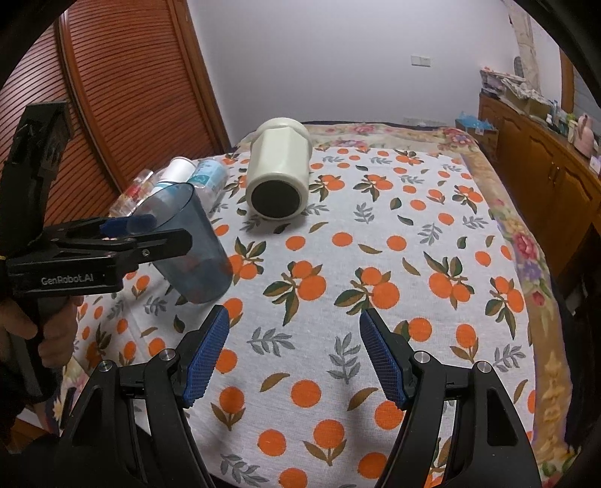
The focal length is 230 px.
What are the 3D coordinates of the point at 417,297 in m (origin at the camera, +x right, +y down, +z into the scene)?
(0.105, 0.041, 0.173)

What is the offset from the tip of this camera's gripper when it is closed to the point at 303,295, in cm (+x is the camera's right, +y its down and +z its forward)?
(0.7, 0.4, 6.8)

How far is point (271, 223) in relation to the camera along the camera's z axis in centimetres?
27.2

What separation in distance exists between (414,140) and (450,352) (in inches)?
45.92

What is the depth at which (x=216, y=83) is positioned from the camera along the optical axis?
183.2cm

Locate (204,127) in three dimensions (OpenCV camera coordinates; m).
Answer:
(-0.533, -0.719, 1.157)

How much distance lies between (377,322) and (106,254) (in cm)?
13.4

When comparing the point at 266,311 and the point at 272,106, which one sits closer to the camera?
the point at 266,311

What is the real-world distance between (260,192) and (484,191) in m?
0.857

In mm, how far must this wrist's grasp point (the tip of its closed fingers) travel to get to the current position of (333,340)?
57

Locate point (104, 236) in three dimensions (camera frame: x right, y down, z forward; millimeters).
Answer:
(-171, -12, 156)

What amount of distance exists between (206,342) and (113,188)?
38.42 inches

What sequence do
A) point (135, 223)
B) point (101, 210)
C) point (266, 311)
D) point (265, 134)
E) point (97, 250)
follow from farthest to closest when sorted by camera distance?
1. point (101, 210)
2. point (265, 134)
3. point (266, 311)
4. point (135, 223)
5. point (97, 250)

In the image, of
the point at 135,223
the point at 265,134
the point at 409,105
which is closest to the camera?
the point at 135,223

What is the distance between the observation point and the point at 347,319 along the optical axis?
174mm

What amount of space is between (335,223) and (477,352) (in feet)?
0.636

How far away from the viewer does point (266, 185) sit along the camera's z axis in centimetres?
23.0

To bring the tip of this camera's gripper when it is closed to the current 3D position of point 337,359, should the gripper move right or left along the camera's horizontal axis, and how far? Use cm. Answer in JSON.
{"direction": "right", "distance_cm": 3.0}

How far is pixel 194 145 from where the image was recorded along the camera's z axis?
1.106 meters

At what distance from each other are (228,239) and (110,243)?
0.544 feet

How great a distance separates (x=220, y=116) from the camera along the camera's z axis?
2055 mm

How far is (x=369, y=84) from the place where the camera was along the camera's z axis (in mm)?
1566

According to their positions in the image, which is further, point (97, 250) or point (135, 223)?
point (135, 223)

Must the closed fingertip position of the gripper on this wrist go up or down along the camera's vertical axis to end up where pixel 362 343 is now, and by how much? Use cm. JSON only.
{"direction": "down", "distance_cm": 3.5}

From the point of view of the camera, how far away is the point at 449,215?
0.230m

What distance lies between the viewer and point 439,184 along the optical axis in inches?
10.72

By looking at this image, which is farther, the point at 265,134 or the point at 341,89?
the point at 341,89
